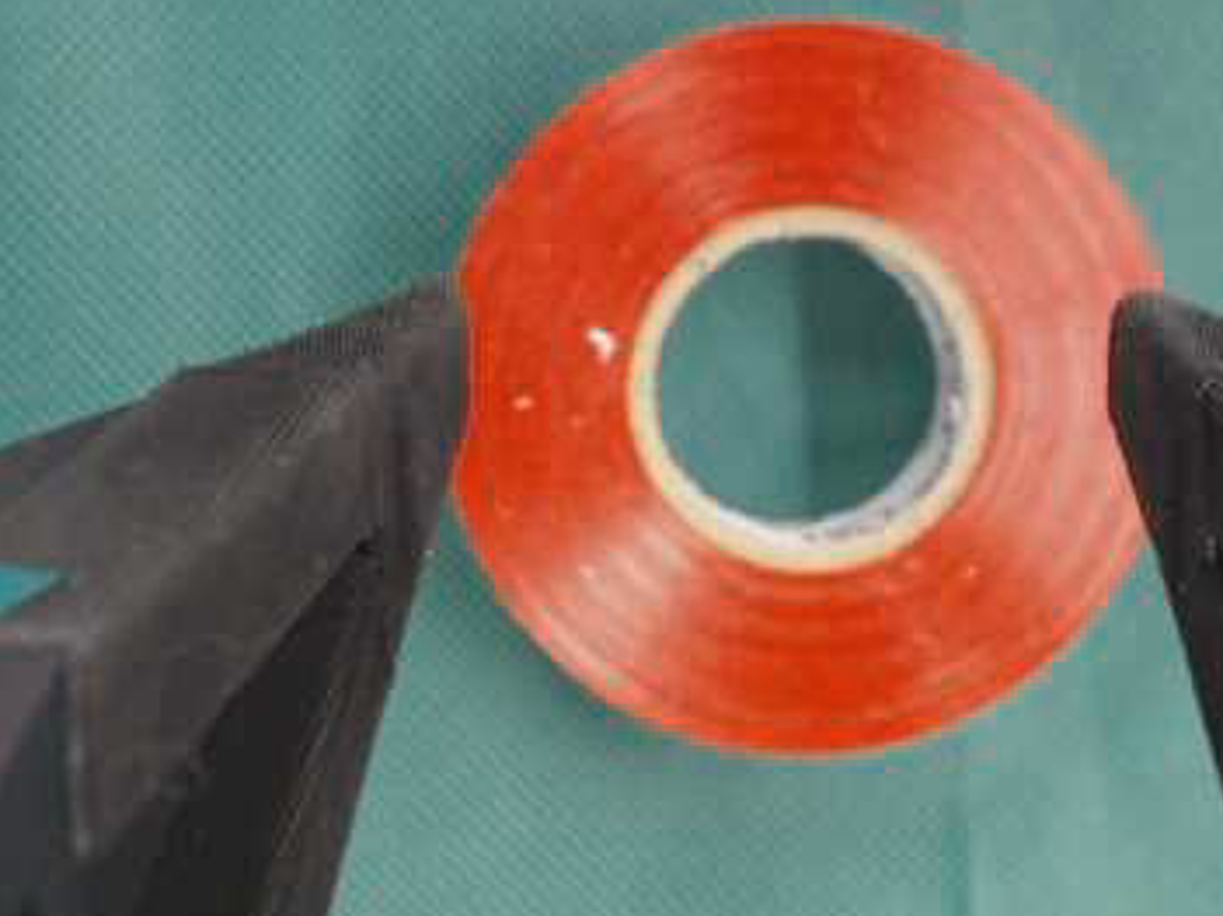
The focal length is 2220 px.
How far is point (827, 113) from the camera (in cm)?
22.3
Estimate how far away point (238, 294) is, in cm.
23.6
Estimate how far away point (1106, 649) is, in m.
0.24
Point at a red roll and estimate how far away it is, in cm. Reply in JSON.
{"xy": [879, 621], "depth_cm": 22.5}
